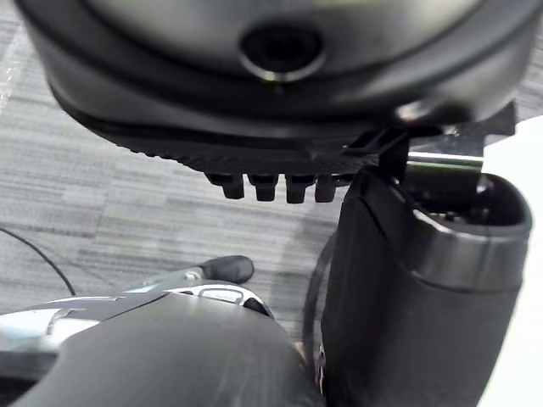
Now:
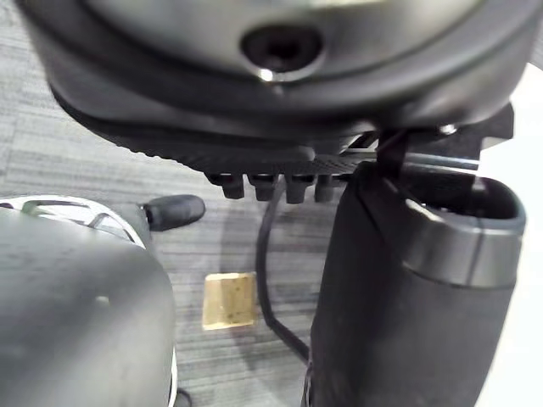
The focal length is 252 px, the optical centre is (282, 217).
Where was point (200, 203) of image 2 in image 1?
[249, 265]
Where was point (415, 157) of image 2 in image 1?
moved
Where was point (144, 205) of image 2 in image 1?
[200, 266]
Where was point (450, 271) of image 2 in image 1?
moved
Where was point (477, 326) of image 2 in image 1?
moved
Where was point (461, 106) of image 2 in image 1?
on the gripper
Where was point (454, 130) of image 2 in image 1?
moved
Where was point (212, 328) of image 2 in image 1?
hidden
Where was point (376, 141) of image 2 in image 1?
on the gripper
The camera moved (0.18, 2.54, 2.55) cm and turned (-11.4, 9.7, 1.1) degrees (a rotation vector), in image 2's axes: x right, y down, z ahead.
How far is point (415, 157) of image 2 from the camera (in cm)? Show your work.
Match in image 1: it moved, so can't triangulate
Depth ≈ 5.0 cm
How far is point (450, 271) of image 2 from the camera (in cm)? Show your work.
Match in image 1: it moved, so can't triangulate
Depth ≈ 4.3 cm
